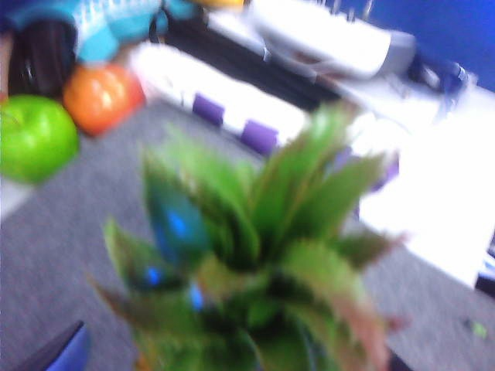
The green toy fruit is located 10.8 inches from the end effector's fingertips.
